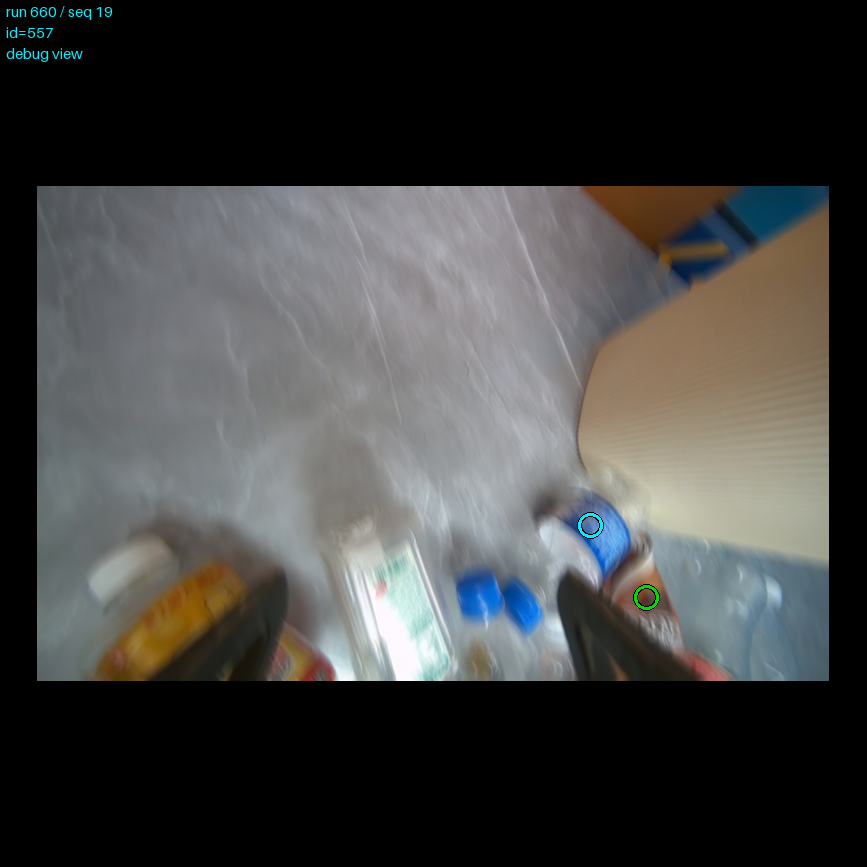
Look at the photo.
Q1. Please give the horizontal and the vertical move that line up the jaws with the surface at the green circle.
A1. 195mm to the right and 142mm down in the gripper's own frame.

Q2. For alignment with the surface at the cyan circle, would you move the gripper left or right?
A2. For the surface at the cyan circle, it's right.

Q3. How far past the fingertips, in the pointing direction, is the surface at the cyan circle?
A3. Around 104mm forward.

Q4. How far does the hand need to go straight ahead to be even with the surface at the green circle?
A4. Around 90mm forward.

